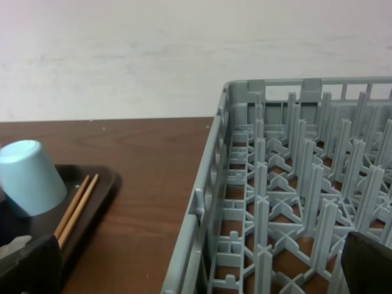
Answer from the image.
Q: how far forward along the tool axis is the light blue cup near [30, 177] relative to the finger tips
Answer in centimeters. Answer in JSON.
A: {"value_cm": 23.4}
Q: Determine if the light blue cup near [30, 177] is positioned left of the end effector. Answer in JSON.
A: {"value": true}
